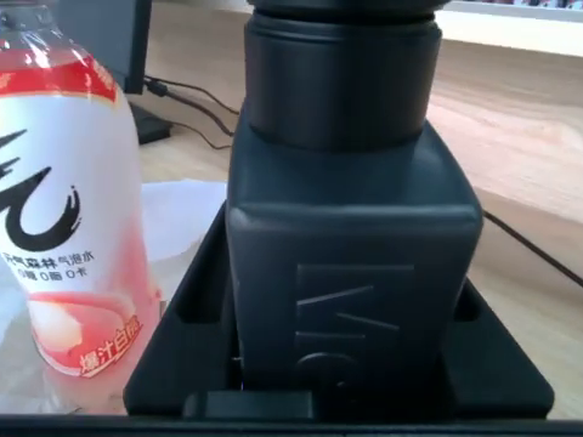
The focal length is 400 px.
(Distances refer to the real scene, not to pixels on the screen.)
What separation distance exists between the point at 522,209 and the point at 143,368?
44.4 cm

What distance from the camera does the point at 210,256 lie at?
3.71 inches

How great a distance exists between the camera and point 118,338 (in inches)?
7.59

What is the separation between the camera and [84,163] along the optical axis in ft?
0.47

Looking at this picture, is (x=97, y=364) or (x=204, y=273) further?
(x=97, y=364)

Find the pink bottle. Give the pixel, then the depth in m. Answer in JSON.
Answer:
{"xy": [44, 208], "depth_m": 0.142}

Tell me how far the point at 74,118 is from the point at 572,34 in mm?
299

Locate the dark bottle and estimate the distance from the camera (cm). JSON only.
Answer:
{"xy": [349, 231], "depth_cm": 5.5}

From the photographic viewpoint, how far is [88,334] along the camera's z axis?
18.4 centimetres

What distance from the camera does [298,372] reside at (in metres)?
0.07

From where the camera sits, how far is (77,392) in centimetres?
20.3

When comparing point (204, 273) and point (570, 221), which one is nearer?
point (204, 273)

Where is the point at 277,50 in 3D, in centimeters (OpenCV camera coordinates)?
(-0.2, -2.4, 5.8)

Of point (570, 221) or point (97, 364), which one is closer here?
point (97, 364)

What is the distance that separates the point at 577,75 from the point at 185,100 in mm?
516

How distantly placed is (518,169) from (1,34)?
1.434 feet

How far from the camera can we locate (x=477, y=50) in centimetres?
39.5

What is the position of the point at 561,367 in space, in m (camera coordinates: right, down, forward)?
(0.177, 0.098, 0.262)

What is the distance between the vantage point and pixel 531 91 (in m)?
0.38
